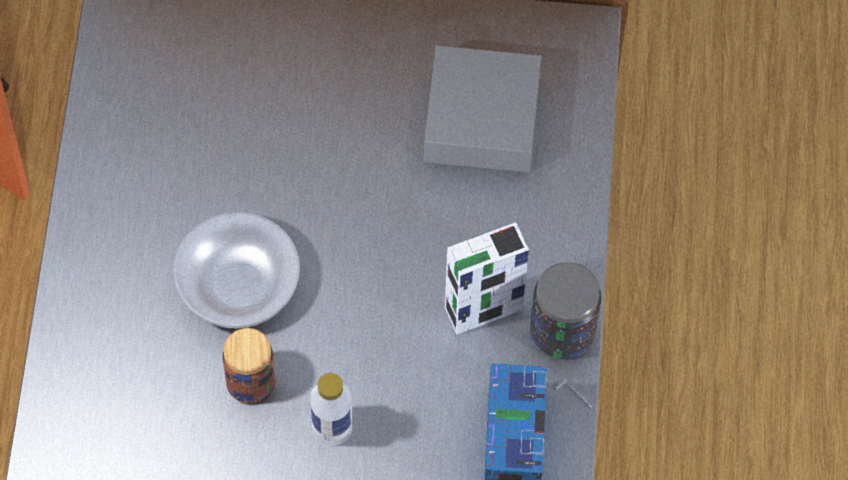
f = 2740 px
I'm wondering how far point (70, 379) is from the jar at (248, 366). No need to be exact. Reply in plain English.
Just about 25cm.
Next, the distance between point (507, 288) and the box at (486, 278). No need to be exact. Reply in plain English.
Best guess: 6cm.
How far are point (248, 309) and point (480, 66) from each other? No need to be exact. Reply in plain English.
About 43cm, straight-line.
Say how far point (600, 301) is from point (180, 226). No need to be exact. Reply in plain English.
approx 55cm
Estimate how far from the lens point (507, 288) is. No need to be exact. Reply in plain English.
Somewhere near 331cm.
